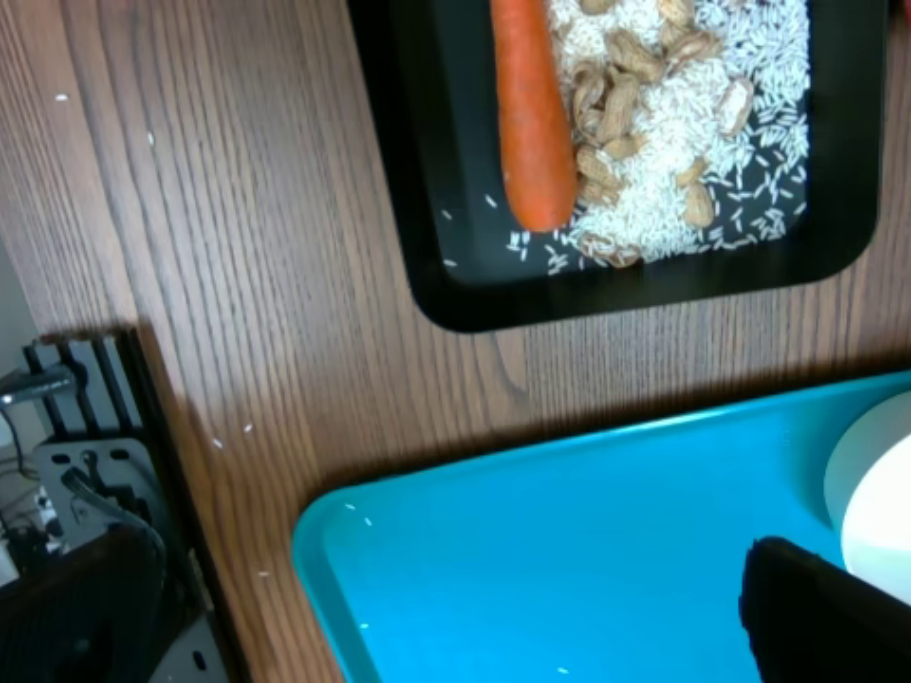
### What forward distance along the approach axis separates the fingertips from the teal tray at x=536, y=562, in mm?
Still 191 mm.

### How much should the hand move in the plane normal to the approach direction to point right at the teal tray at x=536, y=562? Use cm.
Go 4.9 cm to the right and 19.6 cm down.

